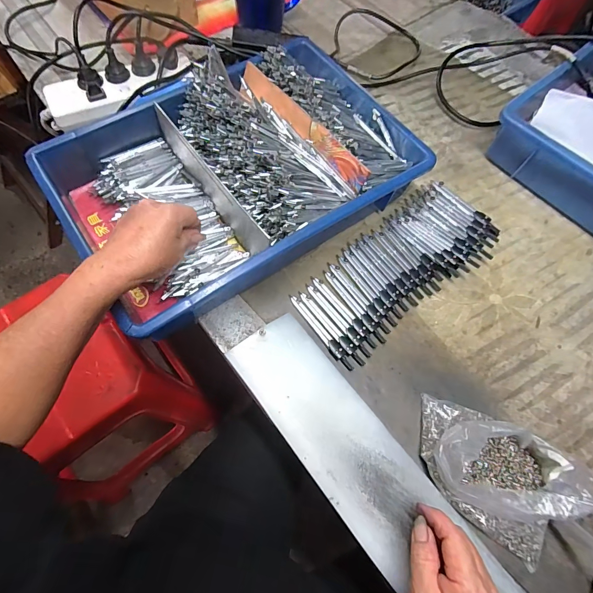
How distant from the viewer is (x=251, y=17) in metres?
0.586

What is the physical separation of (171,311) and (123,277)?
0.060 metres

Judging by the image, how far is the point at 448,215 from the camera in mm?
499

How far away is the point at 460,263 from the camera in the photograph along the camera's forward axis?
46.3 centimetres

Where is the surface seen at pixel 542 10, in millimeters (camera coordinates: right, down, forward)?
(931, -1089, 1447)

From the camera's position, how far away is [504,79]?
2.061 feet

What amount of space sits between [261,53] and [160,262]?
35.2 cm

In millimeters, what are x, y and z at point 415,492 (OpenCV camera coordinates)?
(117, 197, 346)

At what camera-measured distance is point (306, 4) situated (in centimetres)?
66.7

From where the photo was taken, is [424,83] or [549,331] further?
[424,83]

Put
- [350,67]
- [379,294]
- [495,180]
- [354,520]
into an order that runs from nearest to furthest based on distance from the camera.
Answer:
[354,520] → [379,294] → [495,180] → [350,67]

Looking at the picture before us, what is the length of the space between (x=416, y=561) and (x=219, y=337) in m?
0.283

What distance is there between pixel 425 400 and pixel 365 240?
0.713 feet

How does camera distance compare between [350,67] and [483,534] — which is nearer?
[483,534]

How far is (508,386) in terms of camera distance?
0.413 m

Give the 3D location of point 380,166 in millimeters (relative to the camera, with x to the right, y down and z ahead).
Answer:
(104, -165, 458)

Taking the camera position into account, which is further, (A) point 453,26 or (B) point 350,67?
(A) point 453,26

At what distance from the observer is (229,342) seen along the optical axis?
15.74 inches

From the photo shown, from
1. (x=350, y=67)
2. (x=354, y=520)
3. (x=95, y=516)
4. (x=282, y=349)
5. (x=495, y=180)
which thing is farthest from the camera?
(x=95, y=516)

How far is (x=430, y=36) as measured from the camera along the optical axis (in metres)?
0.667

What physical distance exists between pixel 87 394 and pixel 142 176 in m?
0.347

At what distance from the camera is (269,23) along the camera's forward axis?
603mm

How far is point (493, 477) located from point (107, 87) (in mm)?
714
